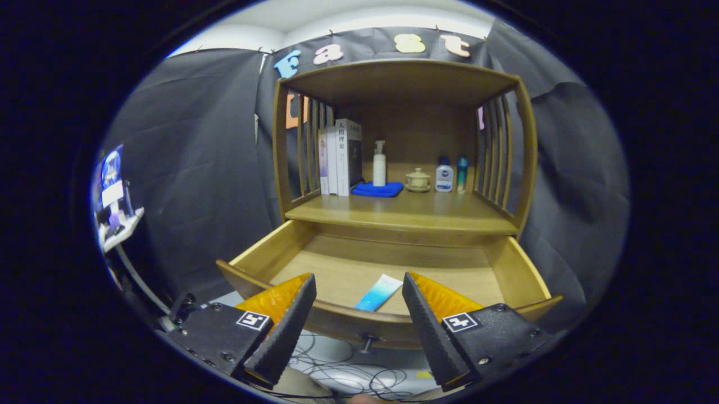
The picture puts the flat blue-and-white squeeze tube seen at (x=378, y=292) at a depth of 12 inches.
The picture puts pixel (x=228, y=275) at a depth of 8 inches.
The picture puts pixel (x=325, y=215) at a depth of 16 inches.
